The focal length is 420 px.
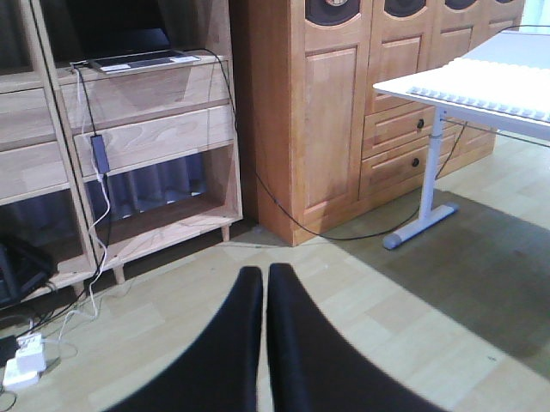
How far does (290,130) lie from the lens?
153.9cm

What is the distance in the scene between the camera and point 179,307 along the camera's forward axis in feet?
4.803

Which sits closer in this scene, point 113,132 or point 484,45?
point 113,132

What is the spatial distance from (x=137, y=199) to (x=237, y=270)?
1.920 feet

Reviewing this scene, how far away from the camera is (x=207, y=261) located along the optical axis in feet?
5.582

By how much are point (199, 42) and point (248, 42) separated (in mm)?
199

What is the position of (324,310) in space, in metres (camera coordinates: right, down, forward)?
(0.198, 0.410, 1.424)

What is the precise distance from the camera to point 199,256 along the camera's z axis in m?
1.735

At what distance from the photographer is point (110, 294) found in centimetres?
154.0

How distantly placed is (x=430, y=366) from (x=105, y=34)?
142.7 centimetres

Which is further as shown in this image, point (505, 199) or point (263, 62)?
point (505, 199)

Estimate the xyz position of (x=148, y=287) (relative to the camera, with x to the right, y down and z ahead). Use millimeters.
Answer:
(-429, 365, 1568)

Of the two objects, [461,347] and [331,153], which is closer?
[461,347]

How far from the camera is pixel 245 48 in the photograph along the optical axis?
159.0 cm

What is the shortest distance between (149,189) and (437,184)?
147.1 centimetres

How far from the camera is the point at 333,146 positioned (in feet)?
5.582

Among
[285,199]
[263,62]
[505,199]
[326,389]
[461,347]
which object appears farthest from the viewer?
[505,199]

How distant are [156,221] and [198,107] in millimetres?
554

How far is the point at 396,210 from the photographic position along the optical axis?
2.012 metres

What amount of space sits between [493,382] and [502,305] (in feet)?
1.109

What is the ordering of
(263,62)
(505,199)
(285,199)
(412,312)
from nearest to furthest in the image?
(412,312) < (263,62) < (285,199) < (505,199)

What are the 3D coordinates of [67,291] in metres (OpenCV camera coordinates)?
(-0.709, 0.372, 1.539)

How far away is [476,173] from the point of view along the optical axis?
2.345 meters
